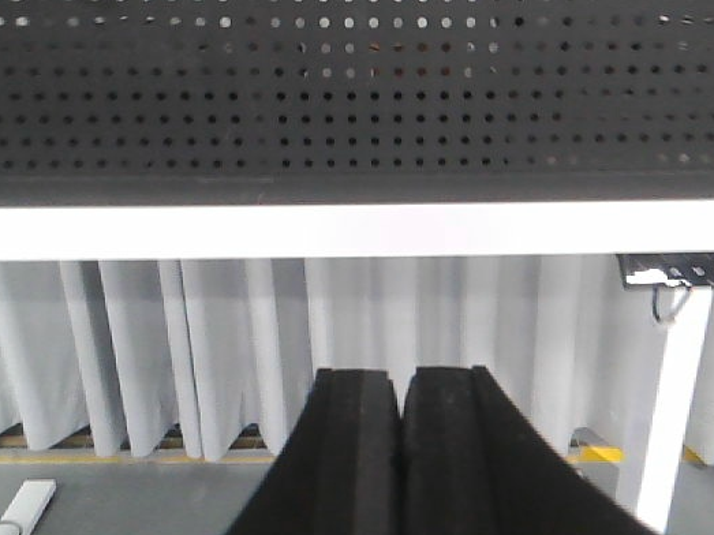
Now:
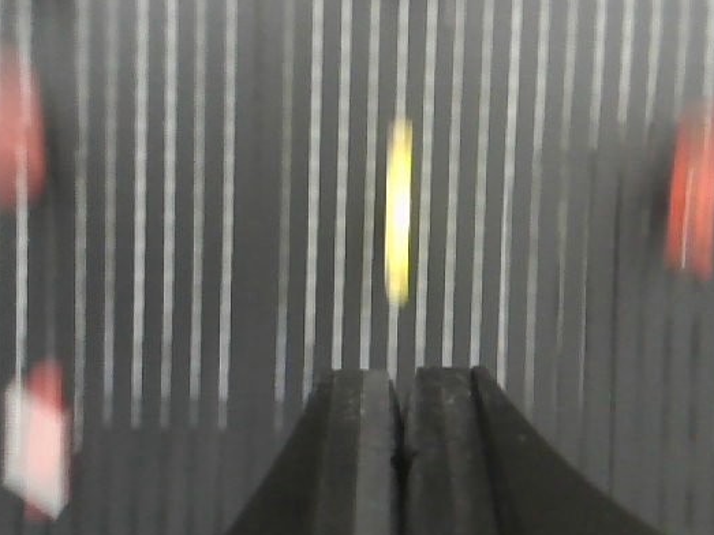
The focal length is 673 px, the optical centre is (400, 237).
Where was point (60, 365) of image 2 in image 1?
out of view
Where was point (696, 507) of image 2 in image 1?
[660, 16]
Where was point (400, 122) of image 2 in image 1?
out of view
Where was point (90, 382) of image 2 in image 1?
out of view
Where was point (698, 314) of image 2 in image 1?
out of view
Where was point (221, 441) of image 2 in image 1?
out of view
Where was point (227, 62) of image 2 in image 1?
out of view
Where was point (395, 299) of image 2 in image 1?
out of view
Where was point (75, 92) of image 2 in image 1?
out of view
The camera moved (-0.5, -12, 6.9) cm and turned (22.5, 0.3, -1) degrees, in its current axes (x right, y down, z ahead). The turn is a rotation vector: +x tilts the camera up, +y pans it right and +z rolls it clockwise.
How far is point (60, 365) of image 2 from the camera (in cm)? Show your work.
In image 1: out of view, so can't triangulate
Estimated depth: about 38.5 cm
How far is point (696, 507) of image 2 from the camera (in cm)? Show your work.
In image 1: (660, 16)
Lens distortion: small
With the camera's turn undone = (660, 16) rotated by (-22.5, -0.3, 1) degrees = (645, 292)
Disparity in y = 292 - 507 = -215 px
Pixels from centre = 292 - 237 = 55 px
Depth = (focal length * move down - pixels from centre * move ahead) / disparity = (673 * (-12) - 55 * 6.9) / (-215) = (-8076 - 379.5) / (-215) = -8455.5 / (-215) = 39.3 cm
